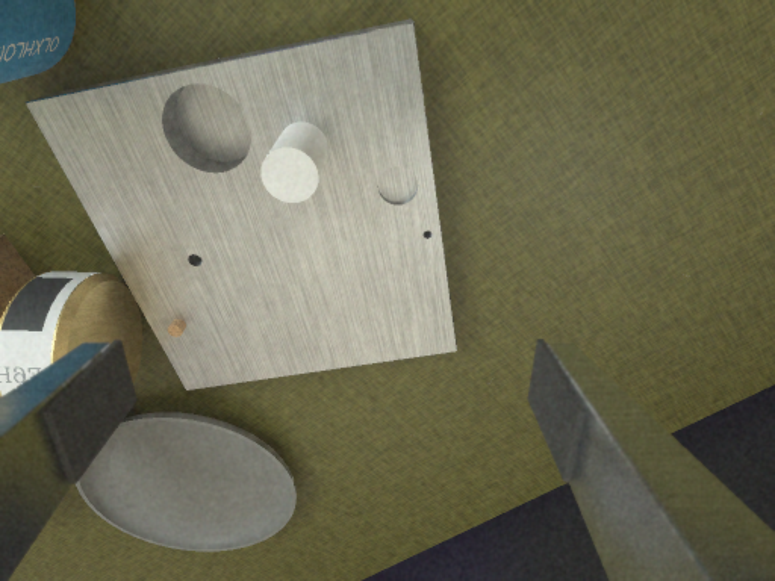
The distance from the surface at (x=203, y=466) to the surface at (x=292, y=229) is 24 cm.
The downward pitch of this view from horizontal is 57°.
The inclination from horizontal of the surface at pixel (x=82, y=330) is 90°.
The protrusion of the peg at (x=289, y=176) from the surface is 4 cm.
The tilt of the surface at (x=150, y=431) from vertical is 88°.
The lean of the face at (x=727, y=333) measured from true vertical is 90°.
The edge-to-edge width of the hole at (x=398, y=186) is 2 cm.
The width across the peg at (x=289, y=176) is 2 cm.
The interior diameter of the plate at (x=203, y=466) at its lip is 16 cm.
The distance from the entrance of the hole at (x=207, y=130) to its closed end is 2 cm.
